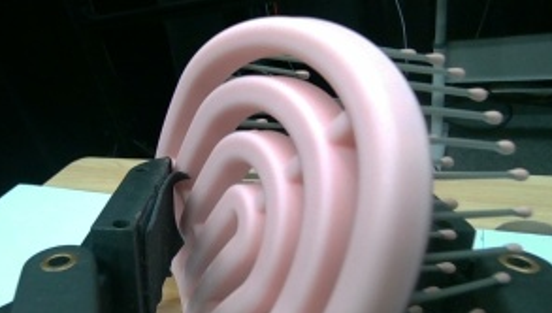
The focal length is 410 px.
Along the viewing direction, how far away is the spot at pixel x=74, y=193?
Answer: 0.45 meters
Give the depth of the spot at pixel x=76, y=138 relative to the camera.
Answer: 1.39 meters
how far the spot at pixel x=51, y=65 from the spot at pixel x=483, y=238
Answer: 1.37 meters
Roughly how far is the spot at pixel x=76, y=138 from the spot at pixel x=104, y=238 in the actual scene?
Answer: 1.47 meters
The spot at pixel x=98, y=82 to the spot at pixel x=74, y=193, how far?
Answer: 1.01 meters
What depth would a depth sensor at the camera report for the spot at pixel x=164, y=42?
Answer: 1.30 meters
